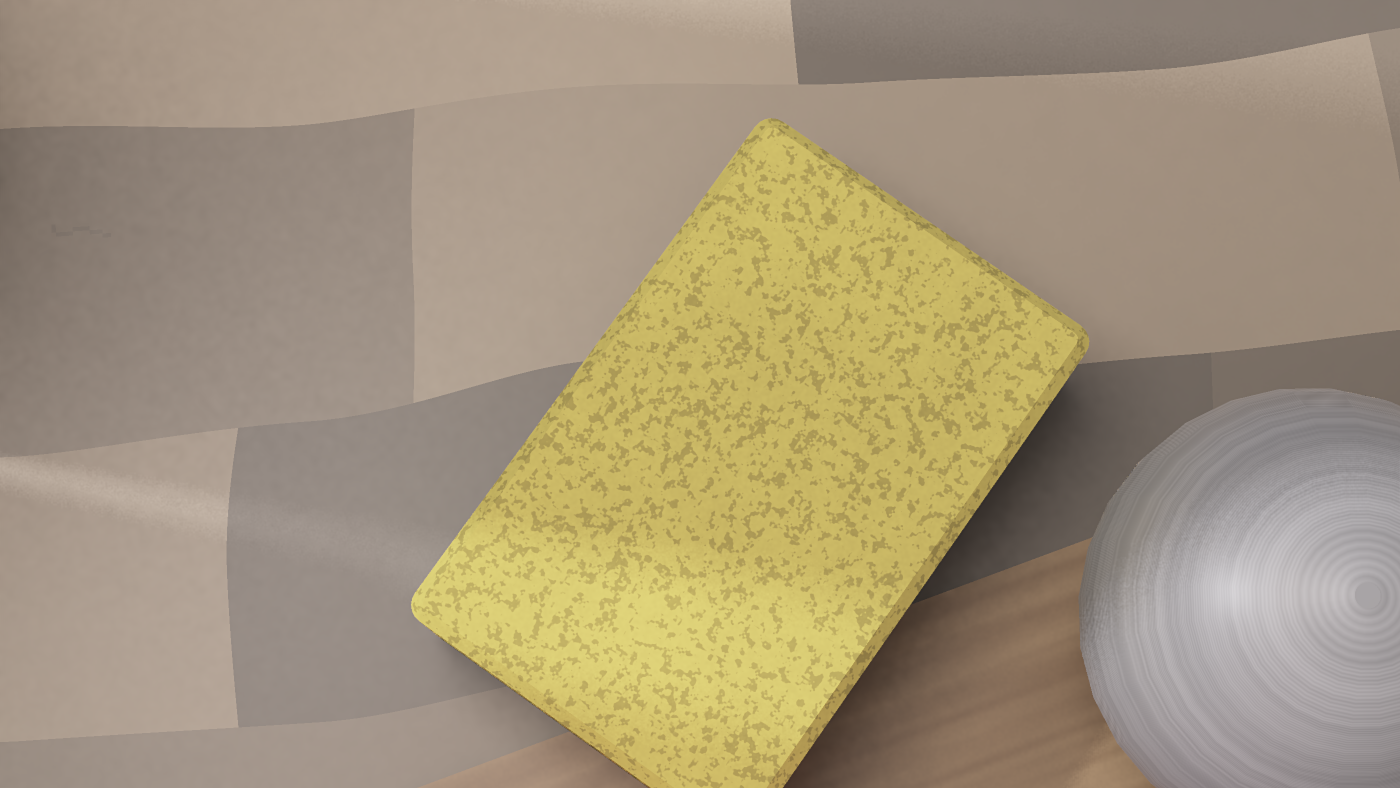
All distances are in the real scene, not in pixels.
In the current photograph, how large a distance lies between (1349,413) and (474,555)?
13.2cm

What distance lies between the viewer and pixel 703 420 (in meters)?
0.406

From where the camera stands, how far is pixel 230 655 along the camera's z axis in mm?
440

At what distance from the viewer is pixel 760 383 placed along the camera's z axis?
40.7 centimetres

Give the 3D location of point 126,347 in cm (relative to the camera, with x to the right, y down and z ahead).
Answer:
(-9.7, -0.8, 44.9)

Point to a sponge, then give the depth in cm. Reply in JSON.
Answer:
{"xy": [750, 473], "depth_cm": 40.5}

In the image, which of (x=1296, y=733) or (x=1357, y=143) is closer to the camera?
(x=1296, y=733)

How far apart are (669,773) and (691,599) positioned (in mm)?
26

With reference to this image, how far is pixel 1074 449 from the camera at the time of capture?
0.446 m

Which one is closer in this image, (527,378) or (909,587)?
(909,587)

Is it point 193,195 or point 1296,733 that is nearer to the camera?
point 1296,733

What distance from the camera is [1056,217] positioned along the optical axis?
1.485ft

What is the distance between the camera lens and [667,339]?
408 mm

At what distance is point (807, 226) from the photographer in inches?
16.20

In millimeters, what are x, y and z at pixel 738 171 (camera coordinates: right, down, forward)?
(6, -35, 413)

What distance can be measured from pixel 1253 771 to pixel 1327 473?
0.144 ft

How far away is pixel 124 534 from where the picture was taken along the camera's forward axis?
1.455 feet

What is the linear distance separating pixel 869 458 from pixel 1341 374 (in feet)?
0.308
